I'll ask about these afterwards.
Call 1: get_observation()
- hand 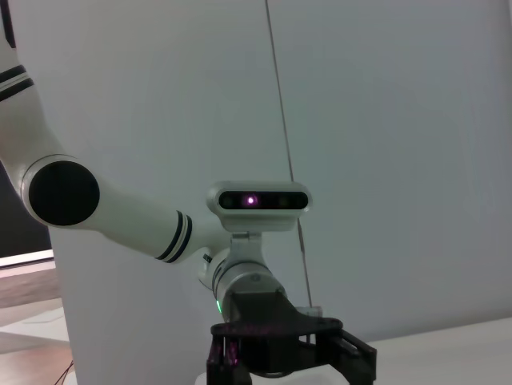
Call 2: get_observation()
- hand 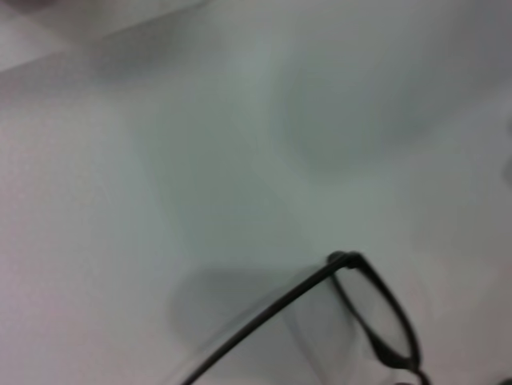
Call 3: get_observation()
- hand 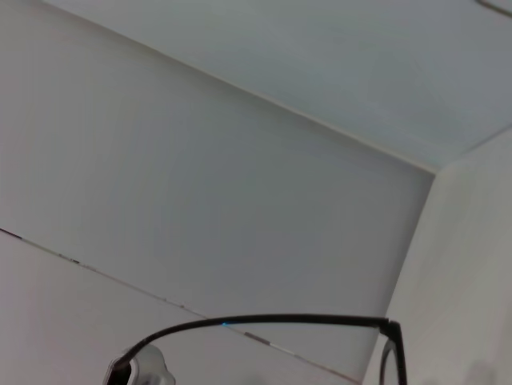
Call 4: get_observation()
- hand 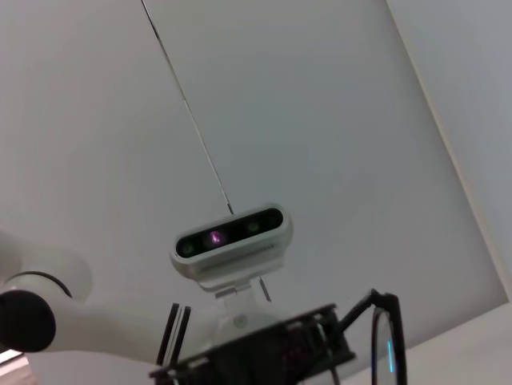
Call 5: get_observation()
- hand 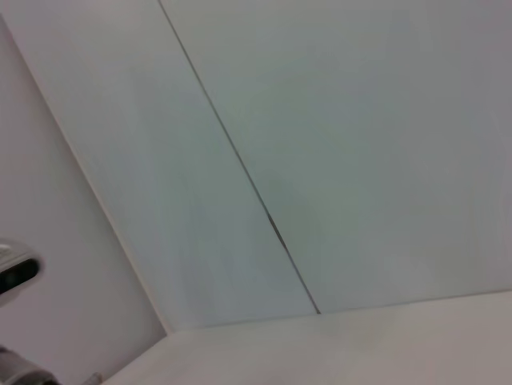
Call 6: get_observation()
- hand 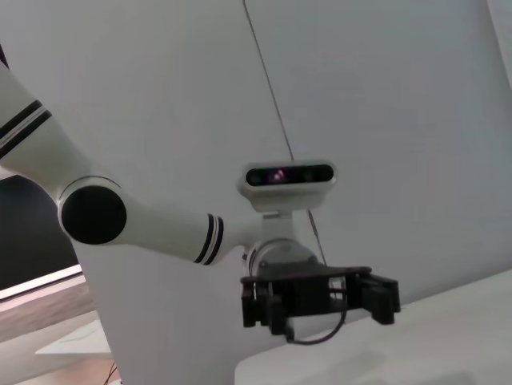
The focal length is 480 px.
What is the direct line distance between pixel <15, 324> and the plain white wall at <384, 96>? Approx. 4145 mm
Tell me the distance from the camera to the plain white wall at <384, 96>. Approx. 761 mm
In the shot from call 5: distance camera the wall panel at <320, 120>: Approx. 563 mm
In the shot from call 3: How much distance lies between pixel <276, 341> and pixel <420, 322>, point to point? Approx. 216 mm
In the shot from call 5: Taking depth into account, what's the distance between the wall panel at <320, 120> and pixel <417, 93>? Approx. 118 mm
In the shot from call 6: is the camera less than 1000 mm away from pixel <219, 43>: Yes
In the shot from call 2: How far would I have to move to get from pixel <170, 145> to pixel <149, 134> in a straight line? Approx. 11 mm
